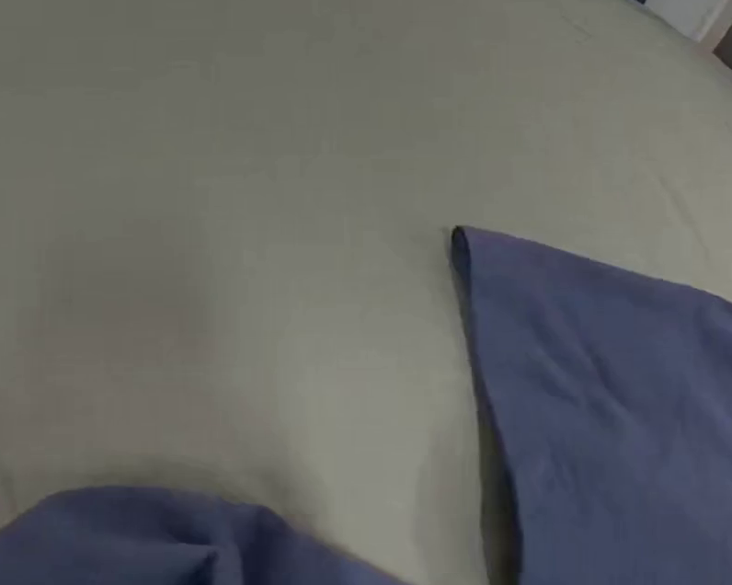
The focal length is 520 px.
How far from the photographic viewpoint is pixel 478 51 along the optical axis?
1.080 feet

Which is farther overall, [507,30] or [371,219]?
[507,30]

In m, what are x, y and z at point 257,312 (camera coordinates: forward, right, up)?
(0.148, -0.031, -0.005)

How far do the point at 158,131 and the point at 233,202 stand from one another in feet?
0.148

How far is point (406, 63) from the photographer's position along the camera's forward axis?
275 millimetres

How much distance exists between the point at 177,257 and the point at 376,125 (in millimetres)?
116

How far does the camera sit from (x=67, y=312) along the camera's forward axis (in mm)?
126

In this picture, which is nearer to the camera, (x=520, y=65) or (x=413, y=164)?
(x=413, y=164)

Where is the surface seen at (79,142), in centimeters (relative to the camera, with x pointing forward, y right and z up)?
(16.4, -9.7, 5.8)

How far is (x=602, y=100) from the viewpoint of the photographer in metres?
0.370

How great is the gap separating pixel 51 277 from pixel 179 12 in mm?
184

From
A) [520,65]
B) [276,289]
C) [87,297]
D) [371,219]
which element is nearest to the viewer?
[87,297]

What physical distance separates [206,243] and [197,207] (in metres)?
0.015

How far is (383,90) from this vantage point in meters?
0.247

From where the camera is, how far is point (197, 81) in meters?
0.205

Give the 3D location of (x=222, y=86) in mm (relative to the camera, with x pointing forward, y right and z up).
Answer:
(208, -56, 90)

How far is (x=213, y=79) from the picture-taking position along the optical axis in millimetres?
210

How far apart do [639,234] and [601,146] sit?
0.243ft

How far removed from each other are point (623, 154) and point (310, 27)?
0.682 ft

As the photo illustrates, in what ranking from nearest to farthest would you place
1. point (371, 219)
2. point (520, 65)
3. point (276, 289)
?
point (276, 289) < point (371, 219) < point (520, 65)

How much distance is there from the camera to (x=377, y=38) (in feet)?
0.940

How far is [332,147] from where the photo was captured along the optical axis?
0.671 feet

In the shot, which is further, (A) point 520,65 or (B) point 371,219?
(A) point 520,65
